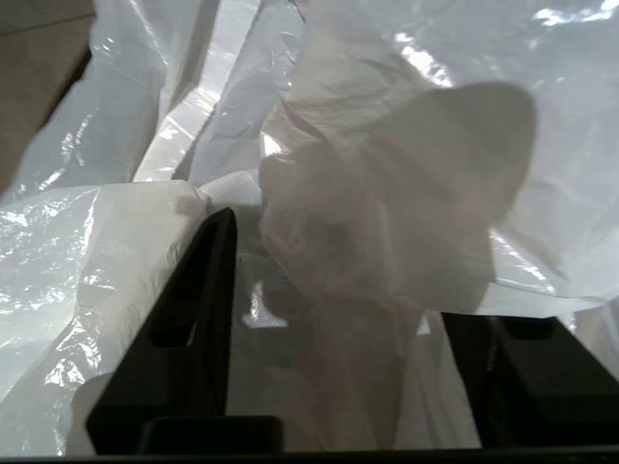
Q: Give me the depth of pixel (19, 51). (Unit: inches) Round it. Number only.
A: 16
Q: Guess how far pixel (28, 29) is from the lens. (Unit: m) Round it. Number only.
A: 0.41
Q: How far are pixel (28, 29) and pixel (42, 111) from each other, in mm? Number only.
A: 88
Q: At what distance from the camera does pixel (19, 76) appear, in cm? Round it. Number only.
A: 41
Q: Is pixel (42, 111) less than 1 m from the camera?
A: Yes.
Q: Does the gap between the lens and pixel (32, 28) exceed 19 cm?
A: Yes.
